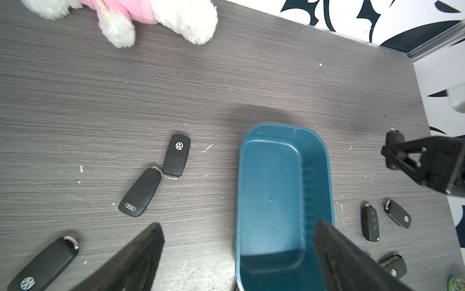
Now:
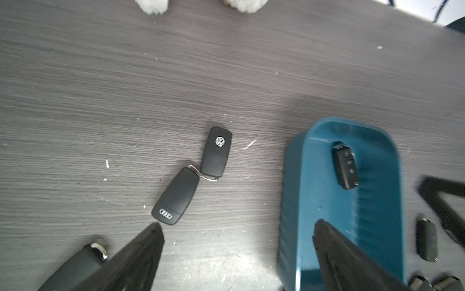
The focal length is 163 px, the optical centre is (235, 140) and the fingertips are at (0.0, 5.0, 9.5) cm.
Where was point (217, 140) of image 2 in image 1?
[177, 145]
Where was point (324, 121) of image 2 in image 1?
[259, 125]
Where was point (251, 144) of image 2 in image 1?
[208, 148]
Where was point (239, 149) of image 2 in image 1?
[198, 152]
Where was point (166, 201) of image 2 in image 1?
[132, 198]
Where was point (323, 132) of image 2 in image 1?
[262, 134]
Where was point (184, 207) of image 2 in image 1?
[147, 201]
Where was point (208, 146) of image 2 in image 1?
[169, 150]
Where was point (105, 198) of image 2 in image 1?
[78, 198]
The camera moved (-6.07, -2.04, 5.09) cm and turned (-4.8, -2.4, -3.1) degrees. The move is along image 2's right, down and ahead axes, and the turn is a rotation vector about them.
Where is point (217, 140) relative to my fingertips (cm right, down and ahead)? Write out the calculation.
Match in image 1: (177, 145)
Lens distortion: small
With the camera's turn undone = (177, 145) rotated by (4.8, 2.4, 3.1) degrees = (185, 128)
Disparity in x = 185 - 217 = -32 px
Pixels from centre = 185 - 235 = -50 px
Depth = (focal length * move right - pixels from centre * move ahead) / disparity = (163 * (-6.07) - (-50) * 5.09) / (-32) = (-989.41 - (-254.5)) / (-32) = -734.91 / (-32) = 23.0 cm
Right of the camera = (x - centre x) * depth / focal length = (217 - 235) * 23.0 / 163 = -2.5 cm
Down from the camera = (y - centre y) * depth / focal length = (140 - 140) * 23.0 / 163 = 0.0 cm
Offset = (right, down, depth) - fingertips = (-2.5, 0.0, 23.0) - (0.0, 5.0, 9.5) = (-2.5, -5.0, 13.5) cm
If I closed now, would that point be between the fingertips? no
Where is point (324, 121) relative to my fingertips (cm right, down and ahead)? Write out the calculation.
Match in image 1: (259, 125)
Lens distortion: small
With the camera's turn undone = (259, 125) rotated by (4.8, 2.4, 3.1) degrees = (267, 112)
Disparity in x = 267 - 324 = -57 px
Pixels from centre = 267 - 235 = 32 px
Depth = (focal length * move right - pixels from centre * move ahead) / disparity = (163 * (-6.07) - 32 * 5.09) / (-57) = (-989.41 - 162.88) / (-57) = -1152.29 / (-57) = 20.2 cm
Right of the camera: about 11.0 cm
Down from the camera: about -2.2 cm
Offset = (right, down, depth) - fingertips = (11.0, -2.2, 20.2) - (0.0, 5.0, 9.5) = (11.0, -7.2, 10.7) cm
If I closed now, would that point be between the fingertips? no
